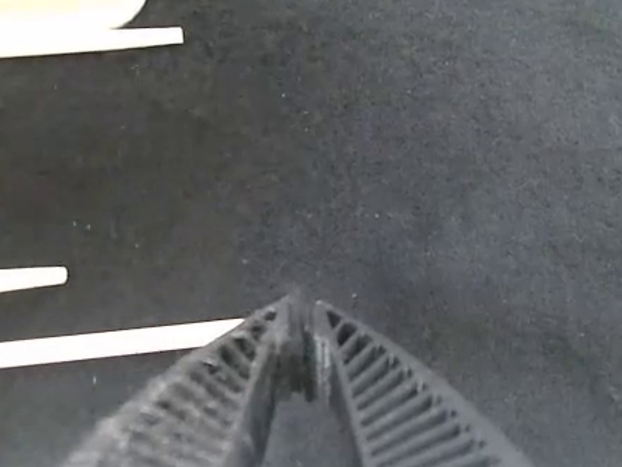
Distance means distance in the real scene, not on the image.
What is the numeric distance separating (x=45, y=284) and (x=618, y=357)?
0.15 m

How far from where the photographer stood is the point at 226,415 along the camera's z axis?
0.10 metres

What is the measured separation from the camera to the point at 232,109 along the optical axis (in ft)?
0.59

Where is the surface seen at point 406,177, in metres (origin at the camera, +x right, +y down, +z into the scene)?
(0.027, -0.016, 0.177)

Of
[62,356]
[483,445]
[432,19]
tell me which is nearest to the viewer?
[483,445]

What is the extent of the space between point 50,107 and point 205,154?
0.144 ft

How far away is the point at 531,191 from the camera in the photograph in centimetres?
17.8

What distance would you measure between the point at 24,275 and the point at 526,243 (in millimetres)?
132

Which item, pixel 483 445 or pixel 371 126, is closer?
pixel 483 445

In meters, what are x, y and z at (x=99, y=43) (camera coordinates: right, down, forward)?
(-0.060, -0.054, 0.185)

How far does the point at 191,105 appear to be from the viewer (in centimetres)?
18.0

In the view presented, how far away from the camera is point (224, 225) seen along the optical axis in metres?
0.17

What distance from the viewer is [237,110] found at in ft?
0.59

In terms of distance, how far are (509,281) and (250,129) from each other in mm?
82

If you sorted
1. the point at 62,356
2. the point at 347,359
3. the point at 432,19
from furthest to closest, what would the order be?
1. the point at 432,19
2. the point at 62,356
3. the point at 347,359

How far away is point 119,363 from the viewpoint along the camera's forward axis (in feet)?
0.52

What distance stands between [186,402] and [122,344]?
0.07 m

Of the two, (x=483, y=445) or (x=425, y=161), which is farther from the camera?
(x=425, y=161)

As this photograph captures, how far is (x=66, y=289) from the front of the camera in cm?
16.3

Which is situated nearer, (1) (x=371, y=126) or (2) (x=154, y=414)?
(2) (x=154, y=414)

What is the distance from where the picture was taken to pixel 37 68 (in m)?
0.18

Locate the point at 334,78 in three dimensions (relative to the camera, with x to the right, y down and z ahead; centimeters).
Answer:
(0.7, -4.5, 18.5)

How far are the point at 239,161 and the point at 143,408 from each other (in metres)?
0.09
